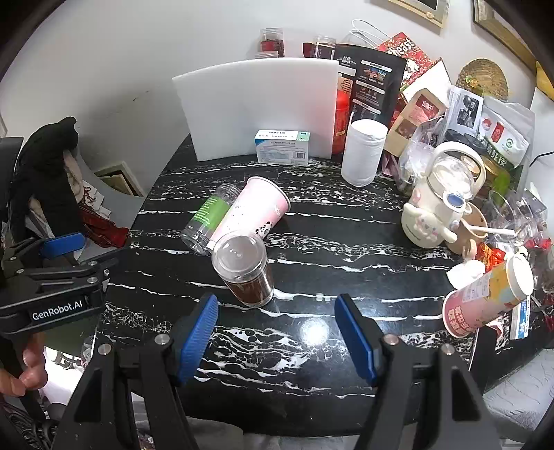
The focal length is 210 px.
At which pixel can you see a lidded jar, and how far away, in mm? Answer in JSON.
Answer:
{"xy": [244, 268], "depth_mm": 217}

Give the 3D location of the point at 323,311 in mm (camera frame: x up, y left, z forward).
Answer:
(-107, -71, 298)

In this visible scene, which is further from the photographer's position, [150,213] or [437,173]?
[150,213]

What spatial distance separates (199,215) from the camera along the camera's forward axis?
0.340 metres

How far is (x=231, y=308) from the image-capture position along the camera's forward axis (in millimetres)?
311

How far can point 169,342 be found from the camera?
70 millimetres

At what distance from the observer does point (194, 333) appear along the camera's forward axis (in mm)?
81

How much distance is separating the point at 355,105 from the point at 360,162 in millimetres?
169

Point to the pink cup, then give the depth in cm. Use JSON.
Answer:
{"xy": [251, 211], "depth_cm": 31.5}

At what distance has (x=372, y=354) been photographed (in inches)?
2.65

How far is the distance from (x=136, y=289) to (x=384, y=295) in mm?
439

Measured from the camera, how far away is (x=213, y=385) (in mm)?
245

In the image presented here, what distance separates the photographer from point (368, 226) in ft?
1.221

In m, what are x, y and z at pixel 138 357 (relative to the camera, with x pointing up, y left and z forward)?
(-0.048, 0.055, 0.063)

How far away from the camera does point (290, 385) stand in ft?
0.792

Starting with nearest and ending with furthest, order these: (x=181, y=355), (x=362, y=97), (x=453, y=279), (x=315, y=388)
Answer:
(x=181, y=355)
(x=315, y=388)
(x=453, y=279)
(x=362, y=97)

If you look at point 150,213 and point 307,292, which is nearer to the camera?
point 307,292

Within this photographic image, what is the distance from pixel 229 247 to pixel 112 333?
31.8cm

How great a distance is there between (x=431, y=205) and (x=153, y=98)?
86.5cm

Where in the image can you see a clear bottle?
[207, 216]
